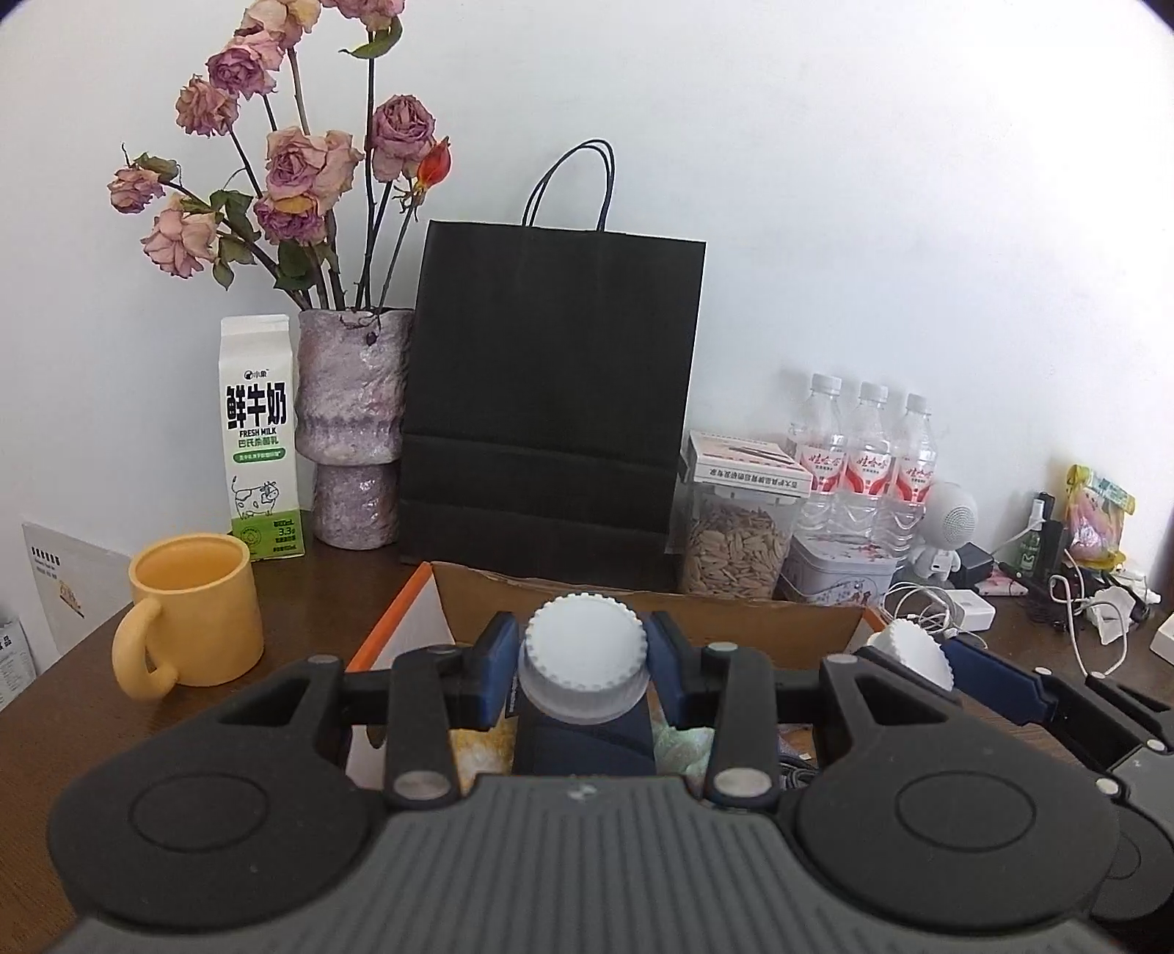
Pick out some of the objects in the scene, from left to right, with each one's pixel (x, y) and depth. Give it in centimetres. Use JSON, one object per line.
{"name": "dried pink rose", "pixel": [178, 240], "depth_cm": 32.6}
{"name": "yellow mug", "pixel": [194, 618], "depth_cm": 27.6}
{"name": "dried pink rose", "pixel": [202, 108], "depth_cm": 31.5}
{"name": "milk carton", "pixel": [256, 392], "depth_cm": 42.7}
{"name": "dried pink rose", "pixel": [299, 219], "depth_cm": 35.7}
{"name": "dried pink rose", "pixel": [321, 168], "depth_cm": 33.8}
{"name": "dried pink rose", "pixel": [403, 129], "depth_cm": 34.2}
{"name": "cardboard box", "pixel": [442, 602], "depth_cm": 37.7}
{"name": "black paper bag", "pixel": [547, 385], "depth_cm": 47.5}
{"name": "clear plastic water bottle", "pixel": [817, 439], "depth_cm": 55.4}
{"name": "clear plastic water bottle", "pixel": [863, 482], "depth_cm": 54.4}
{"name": "clear plastic water bottle", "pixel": [915, 445], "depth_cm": 54.4}

